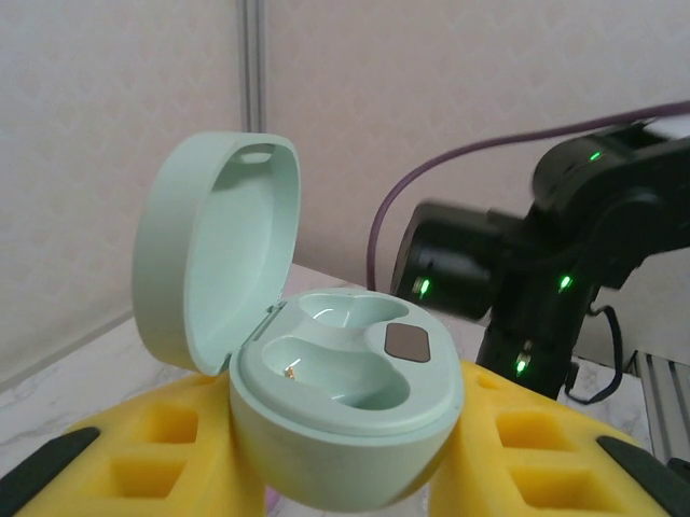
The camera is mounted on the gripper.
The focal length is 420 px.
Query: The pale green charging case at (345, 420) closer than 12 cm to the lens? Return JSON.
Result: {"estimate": true}
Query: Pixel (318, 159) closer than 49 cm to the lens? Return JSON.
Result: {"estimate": false}
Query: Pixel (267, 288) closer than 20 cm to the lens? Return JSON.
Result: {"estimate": true}
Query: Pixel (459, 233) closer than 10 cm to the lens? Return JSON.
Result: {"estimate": false}
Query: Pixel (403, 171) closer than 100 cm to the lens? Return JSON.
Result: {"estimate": true}
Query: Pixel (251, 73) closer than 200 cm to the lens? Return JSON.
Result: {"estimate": true}
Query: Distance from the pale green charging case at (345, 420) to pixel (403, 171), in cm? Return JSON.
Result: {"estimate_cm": 69}
